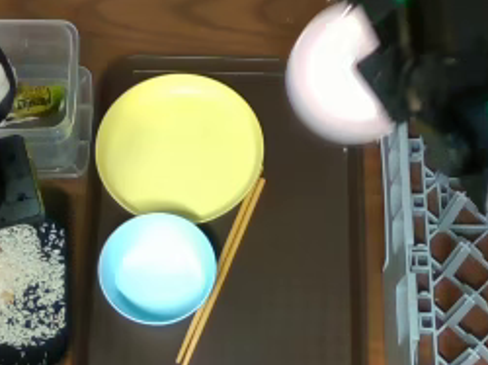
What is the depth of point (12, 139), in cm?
68.8
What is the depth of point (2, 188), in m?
0.678
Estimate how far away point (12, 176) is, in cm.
68.8
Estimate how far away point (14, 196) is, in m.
0.688
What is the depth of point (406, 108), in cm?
72.0
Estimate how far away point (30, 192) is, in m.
0.688
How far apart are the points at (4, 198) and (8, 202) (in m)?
0.004
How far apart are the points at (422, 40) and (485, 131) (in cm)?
9.2
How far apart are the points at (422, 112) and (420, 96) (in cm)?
3.2
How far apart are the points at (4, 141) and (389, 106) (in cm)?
30.7
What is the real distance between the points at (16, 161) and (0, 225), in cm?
5.2
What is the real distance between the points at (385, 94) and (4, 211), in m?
0.315
